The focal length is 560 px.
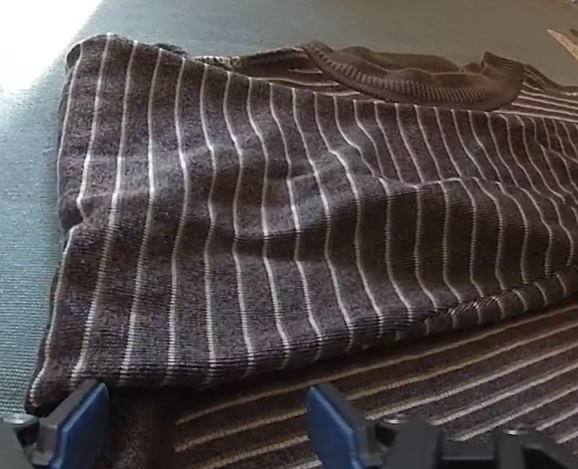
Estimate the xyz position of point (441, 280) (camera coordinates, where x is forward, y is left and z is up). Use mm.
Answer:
(253, -72, -21)

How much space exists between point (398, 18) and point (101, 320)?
0.423m

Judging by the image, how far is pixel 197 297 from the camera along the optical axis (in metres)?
0.205

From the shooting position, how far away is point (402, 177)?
304mm

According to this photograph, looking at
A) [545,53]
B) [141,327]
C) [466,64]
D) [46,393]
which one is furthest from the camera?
[545,53]

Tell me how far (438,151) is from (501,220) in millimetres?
74

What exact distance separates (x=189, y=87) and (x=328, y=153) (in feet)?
0.274

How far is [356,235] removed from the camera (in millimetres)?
251

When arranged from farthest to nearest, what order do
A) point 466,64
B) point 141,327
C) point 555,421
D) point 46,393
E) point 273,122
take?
point 466,64 > point 273,122 > point 555,421 > point 141,327 > point 46,393

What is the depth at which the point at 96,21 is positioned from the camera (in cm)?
36.1

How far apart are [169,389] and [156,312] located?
2.9cm

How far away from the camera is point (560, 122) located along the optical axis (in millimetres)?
377

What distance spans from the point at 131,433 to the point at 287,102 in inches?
8.39

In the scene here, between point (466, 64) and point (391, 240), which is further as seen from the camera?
point (466, 64)

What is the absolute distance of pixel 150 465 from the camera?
161mm

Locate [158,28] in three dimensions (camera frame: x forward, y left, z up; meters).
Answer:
(0.368, 0.089, 0.148)

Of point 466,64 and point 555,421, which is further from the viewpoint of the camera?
point 466,64

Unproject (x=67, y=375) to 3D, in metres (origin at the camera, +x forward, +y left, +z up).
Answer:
(0.161, 0.069, -0.045)

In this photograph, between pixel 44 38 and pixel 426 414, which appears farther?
pixel 44 38

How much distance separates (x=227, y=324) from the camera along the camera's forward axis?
0.655 feet

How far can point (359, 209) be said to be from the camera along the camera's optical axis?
25.2 cm

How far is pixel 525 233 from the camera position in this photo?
0.274 meters

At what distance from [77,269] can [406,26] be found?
0.399 m
